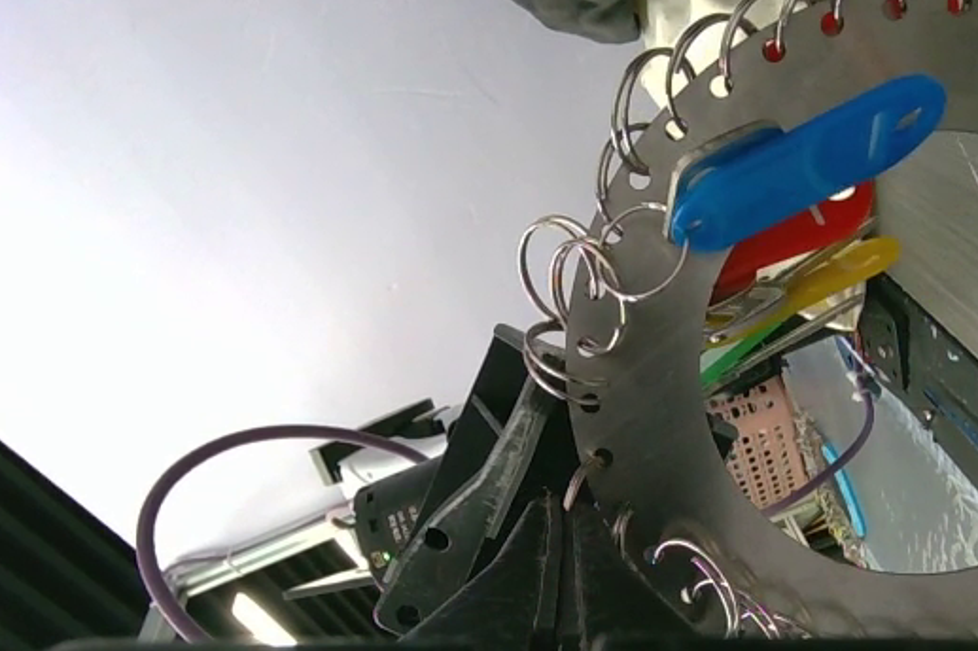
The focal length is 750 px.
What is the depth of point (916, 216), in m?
0.414
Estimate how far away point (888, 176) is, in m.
0.429
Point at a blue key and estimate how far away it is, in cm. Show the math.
Position in the image: (767, 175)
Edges: (670, 222), (943, 90)
Span in pixels = √((943 - 670)² + (222 - 90)²) = 303 px
Real span ≈ 5.0 cm
Depth = focal length · real span / span in pixels = 750 · 5.0 / 303 = 12.4 cm
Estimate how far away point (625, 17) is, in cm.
56.6
